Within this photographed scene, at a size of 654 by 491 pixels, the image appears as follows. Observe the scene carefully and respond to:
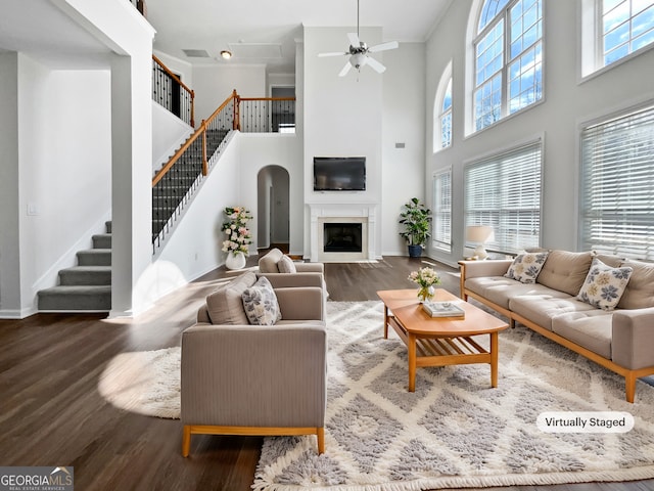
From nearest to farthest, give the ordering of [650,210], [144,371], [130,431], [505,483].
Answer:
[505,483]
[130,431]
[144,371]
[650,210]

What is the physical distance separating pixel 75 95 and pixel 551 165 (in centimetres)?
633

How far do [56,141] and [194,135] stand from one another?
2241mm

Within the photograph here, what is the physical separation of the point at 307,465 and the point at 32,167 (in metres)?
4.57

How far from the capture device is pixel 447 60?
7.97m

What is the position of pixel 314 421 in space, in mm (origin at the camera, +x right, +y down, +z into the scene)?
(-61, 843, 1683)

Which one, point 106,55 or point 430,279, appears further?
point 106,55

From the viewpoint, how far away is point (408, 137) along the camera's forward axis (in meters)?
9.44

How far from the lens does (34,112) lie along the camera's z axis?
409cm

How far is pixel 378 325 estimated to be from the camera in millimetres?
3693

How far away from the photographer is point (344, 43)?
858cm

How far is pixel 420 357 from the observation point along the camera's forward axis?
7.78ft

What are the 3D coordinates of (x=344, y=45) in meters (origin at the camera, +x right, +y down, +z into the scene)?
(0.44, -4.88, 8.59)

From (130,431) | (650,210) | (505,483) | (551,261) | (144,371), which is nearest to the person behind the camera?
(505,483)

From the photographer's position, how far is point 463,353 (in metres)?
2.57

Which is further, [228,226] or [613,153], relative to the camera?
[228,226]

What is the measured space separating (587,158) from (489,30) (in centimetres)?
357

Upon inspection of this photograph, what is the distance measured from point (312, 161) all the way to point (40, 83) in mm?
5401

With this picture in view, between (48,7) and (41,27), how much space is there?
467 mm

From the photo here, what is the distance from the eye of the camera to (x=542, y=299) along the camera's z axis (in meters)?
3.30

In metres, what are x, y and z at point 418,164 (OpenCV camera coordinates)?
(2.45, -2.18, 9.44)

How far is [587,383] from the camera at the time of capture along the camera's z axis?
2410mm

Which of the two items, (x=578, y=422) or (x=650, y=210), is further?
(x=650, y=210)
